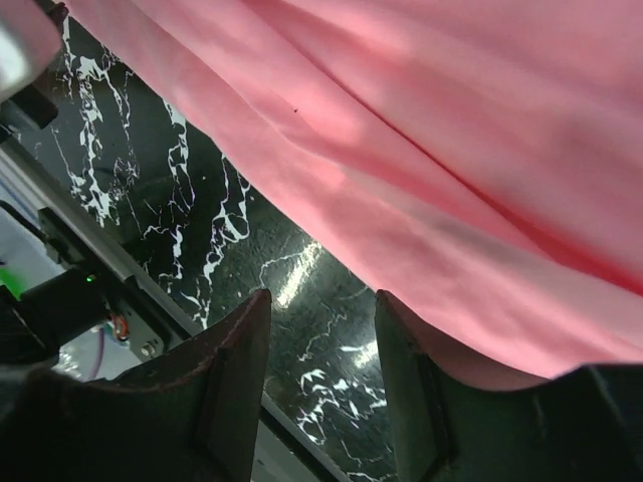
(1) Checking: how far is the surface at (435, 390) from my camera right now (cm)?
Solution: approximately 6.8 cm
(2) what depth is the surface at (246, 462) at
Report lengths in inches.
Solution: approximately 4.1 in
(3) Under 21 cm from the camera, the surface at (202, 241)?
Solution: no
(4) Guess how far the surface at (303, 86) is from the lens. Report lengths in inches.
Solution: approximately 6.2 in
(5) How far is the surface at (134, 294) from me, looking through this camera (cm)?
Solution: approximately 38.4 cm
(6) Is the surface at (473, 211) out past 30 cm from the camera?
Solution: no
